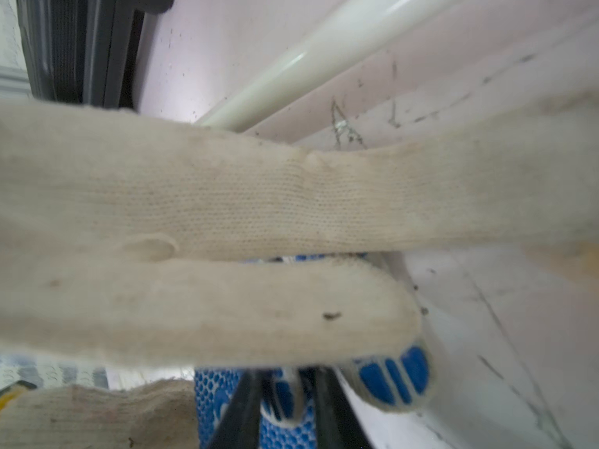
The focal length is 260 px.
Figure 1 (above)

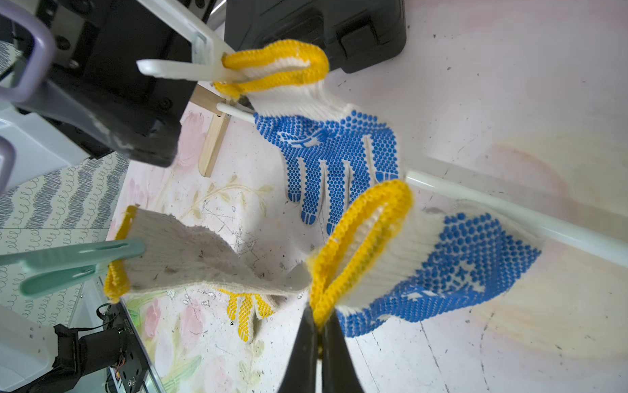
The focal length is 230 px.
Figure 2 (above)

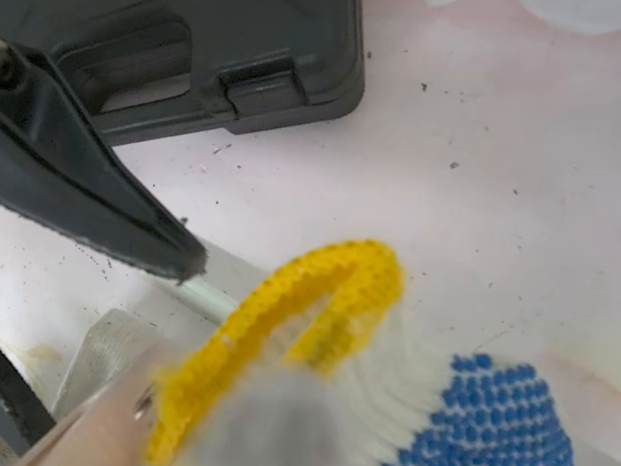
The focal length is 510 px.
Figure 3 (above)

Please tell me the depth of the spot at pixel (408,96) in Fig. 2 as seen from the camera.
230 mm

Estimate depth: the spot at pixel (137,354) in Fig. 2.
439 mm

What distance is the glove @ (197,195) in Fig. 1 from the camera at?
72 mm

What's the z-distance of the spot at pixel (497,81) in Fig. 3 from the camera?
262 mm

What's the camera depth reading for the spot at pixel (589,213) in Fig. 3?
246 mm

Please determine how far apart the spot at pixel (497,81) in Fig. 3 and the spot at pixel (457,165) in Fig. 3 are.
39 mm

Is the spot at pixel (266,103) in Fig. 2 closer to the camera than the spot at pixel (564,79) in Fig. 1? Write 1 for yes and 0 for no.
0

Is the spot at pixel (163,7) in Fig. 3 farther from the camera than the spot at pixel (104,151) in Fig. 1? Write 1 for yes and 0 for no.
1

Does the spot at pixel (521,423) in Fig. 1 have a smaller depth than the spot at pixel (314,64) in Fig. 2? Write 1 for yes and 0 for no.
1

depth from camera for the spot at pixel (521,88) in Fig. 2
182 mm

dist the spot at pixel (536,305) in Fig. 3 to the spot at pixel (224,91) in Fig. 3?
153 mm

